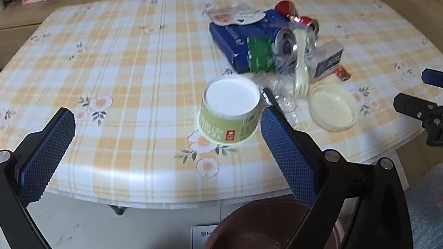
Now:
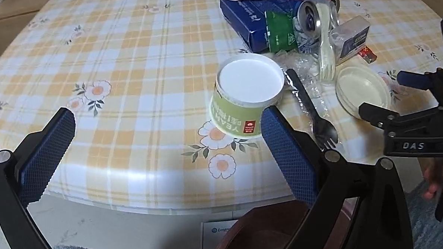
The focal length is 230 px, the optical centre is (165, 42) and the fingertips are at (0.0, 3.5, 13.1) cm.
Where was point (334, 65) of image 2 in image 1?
[307, 84]
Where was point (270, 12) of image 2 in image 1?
[252, 38]
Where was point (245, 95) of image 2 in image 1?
[227, 109]
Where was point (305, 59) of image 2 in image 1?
[280, 79]
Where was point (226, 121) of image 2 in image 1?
[210, 131]
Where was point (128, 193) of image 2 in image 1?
[129, 190]
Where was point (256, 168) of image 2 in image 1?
[236, 169]
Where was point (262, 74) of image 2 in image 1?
[241, 91]
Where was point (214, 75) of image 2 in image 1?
[201, 92]
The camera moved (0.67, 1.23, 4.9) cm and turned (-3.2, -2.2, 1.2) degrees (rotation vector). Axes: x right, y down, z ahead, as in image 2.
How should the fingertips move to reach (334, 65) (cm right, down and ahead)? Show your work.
Same point in image 1: (307, 84)
Lens distortion: too large to triangulate
Depth by eye ≈ 24.0 cm
Right of the camera ≈ 22.1 cm
Down from the camera ≈ 3.0 cm
Offset = (right, down, depth) − fingertips = (22.1, 3.0, 24.0) − (0.0, 3.5, 13.1) = (22.1, -0.5, 10.9) cm
Would closing now pinch that exact spot? no
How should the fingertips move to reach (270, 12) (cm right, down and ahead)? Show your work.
Same point in image 1: (252, 38)
Lens distortion: too large to triangulate
Depth by eye ≈ 28.1 cm
Right of the camera ≈ 13.9 cm
Down from the camera ≈ -4.0 cm
Offset = (right, down, depth) − fingertips = (13.9, -4.0, 28.1) − (0.0, 3.5, 13.1) = (13.9, -7.5, 15.0) cm
Would closing now pinch that exact spot? no
